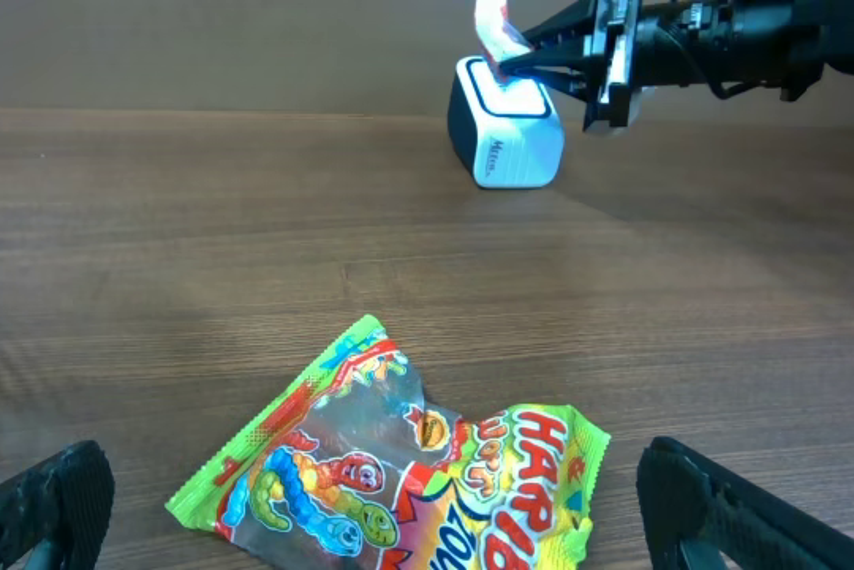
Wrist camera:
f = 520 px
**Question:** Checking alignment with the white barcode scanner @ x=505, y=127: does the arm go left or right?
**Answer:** Right

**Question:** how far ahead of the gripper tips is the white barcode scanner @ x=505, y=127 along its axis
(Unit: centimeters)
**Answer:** 40.9 cm

